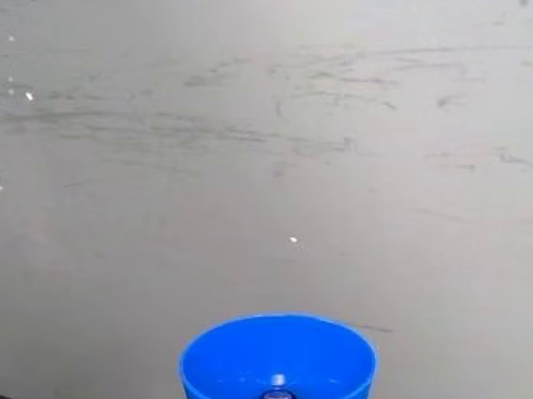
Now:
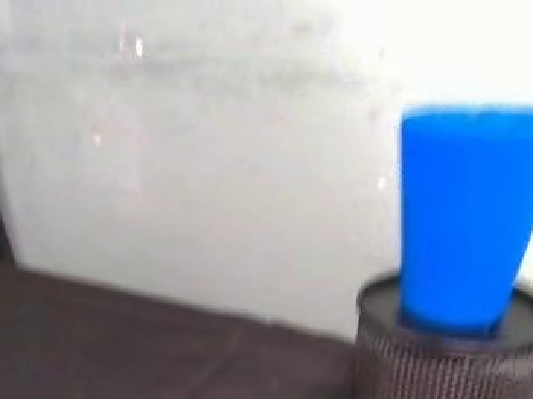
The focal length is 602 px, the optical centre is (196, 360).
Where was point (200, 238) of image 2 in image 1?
[116, 292]
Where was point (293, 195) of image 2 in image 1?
[204, 252]
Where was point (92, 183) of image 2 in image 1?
[1, 234]
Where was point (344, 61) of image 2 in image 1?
[242, 117]
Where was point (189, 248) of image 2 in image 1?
[107, 302]
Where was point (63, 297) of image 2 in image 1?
out of view
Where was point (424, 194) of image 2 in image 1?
out of view
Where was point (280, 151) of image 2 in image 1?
[187, 207]
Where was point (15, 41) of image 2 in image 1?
out of view
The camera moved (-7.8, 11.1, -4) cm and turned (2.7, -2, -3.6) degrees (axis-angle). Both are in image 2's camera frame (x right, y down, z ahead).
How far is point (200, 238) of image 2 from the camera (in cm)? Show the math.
In image 1: (116, 292)
Lens distortion: small
With the camera's turn undone = (116, 292) rotated by (-2.7, 2, 3.6) degrees = (141, 317)
Shift in y = 317 - 238 = 79 px
Pixels from centre = 317 - 360 = -43 px
Depth = (focal length * move down - pixels from centre * move ahead) / shift = (602 * 11.1 - (-43) * (-4)) / 79 = (6682.2 - 172) / 79 = 6510.2 / 79 = 82.4 cm
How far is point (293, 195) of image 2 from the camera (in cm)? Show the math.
In image 1: (204, 252)
Lens distortion: small
With the camera's turn undone = (204, 252) rotated by (-2.7, 2, 3.6) degrees = (231, 282)
Shift in y = 282 - 195 = 87 px
Pixels from centre = 282 - 360 = -78 px
Depth = (focal length * move down - pixels from centre * move ahead) / shift = (602 * 11.1 - (-78) * (-4)) / 87 = (6682.2 - 312) / 87 = 6370.2 / 87 = 73.2 cm
